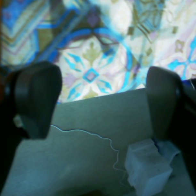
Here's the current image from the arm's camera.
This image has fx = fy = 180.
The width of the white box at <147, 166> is 0.41 metres.
